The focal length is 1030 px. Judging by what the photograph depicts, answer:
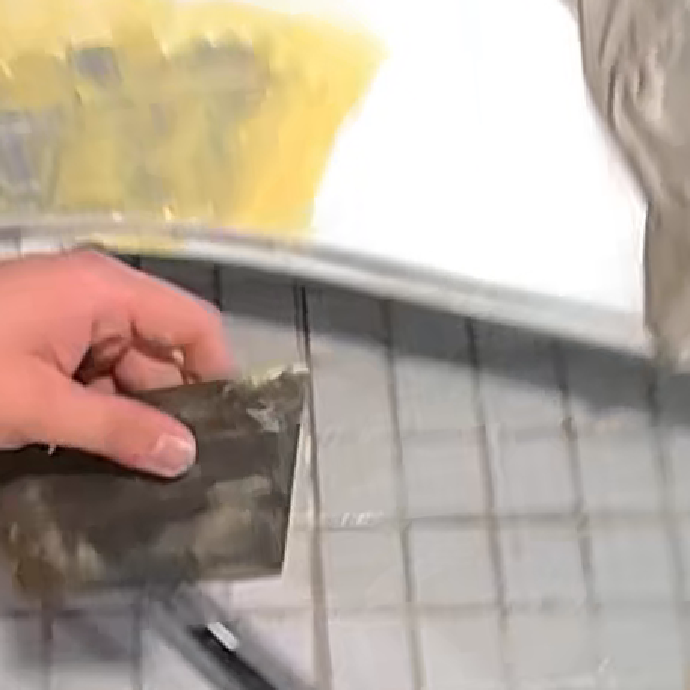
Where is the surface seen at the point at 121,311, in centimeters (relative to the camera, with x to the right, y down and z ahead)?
(-7.5, -1.1, 34.3)

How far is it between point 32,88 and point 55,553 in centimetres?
58.2

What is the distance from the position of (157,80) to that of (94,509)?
56.1 centimetres

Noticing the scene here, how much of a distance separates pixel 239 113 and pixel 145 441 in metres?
0.554

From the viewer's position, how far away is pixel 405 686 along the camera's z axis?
87.7 centimetres

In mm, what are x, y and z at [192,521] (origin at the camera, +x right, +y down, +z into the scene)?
(-56, 65, 373)

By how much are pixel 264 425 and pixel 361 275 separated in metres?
0.496

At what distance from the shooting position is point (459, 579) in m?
0.933

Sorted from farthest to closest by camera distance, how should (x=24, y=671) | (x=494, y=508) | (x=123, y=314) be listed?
(x=494, y=508) > (x=24, y=671) > (x=123, y=314)

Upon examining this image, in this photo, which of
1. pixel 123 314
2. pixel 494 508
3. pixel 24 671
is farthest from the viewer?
pixel 494 508

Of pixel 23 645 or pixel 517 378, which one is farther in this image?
pixel 517 378

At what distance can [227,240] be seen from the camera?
84.5cm

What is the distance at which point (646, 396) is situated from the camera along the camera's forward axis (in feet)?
3.267

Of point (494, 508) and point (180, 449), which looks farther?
point (494, 508)

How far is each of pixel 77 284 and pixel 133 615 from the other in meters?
0.583

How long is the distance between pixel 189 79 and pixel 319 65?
0.347ft

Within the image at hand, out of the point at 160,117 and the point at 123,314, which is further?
the point at 160,117

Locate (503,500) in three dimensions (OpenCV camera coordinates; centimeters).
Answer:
(14.1, 14.4, 96.5)

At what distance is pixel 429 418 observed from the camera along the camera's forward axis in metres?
1.010

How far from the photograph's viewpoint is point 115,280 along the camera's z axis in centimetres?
34.4

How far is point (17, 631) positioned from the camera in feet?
2.743

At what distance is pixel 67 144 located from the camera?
0.864 metres

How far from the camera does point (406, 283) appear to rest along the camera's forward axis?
2.774 feet
